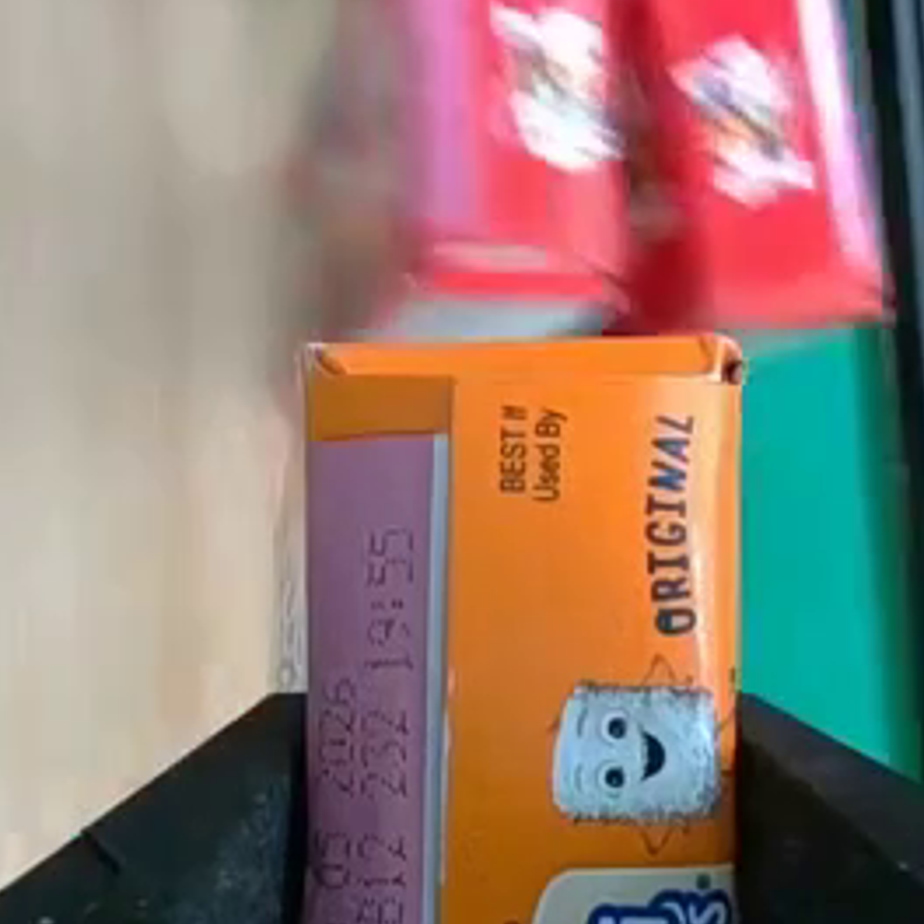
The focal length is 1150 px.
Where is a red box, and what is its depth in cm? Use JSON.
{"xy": [757, 204], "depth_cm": 21.5}
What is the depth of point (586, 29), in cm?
20.8
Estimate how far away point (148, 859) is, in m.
0.071
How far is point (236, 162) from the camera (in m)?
0.314
